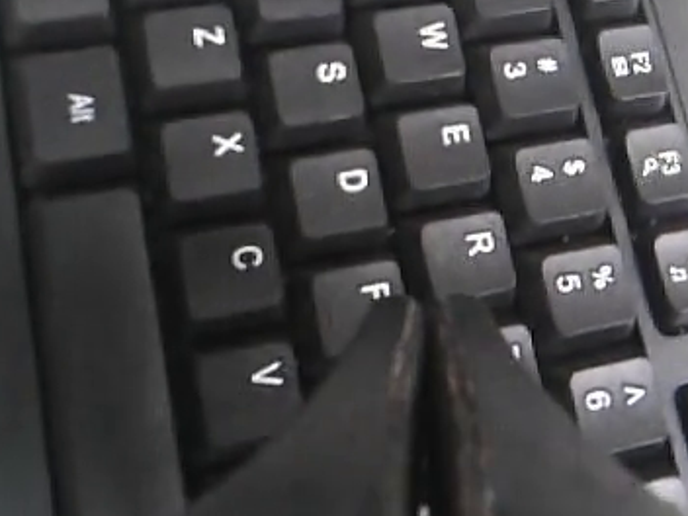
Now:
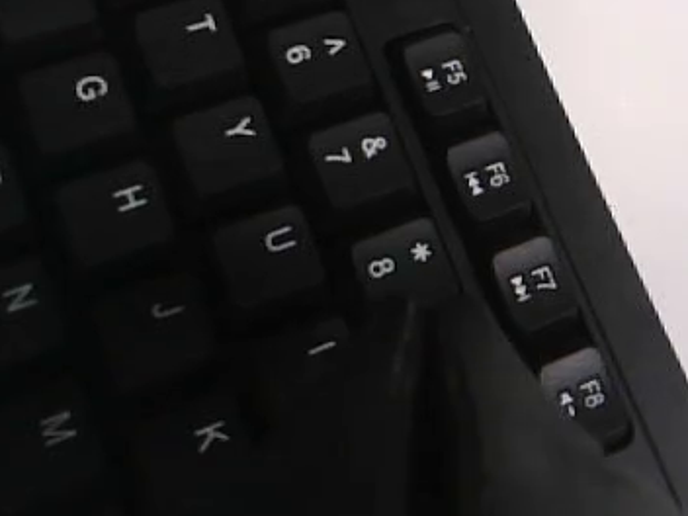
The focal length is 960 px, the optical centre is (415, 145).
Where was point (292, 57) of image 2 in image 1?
[592, 404]
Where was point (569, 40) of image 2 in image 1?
out of view
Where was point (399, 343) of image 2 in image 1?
on the gripper
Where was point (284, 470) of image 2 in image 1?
on the gripper
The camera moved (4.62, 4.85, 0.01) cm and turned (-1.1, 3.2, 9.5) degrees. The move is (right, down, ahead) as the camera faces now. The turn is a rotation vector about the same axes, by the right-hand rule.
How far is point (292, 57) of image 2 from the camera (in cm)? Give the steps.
In image 1: (592, 404)
Lens distortion: small
Corrected for the turn = (592, 404) rotated by (1.1, -3.2, -9.5) degrees = (575, 354)
Parallax in y = 354 - 57 = 297 px
Pixels from centre = 354 - 145 = 209 px
Depth = (focal length · move down - pixels from centre · move ahead) / parallax = (960 · 4.85 - 209 · 0.01) / 297 = (4656 - 2.09) / 297 = 4653.91 / 297 = 15.7 cm
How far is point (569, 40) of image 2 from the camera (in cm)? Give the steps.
In image 1: out of view, so can't triangulate
Depth by eye ≈ 19.2 cm
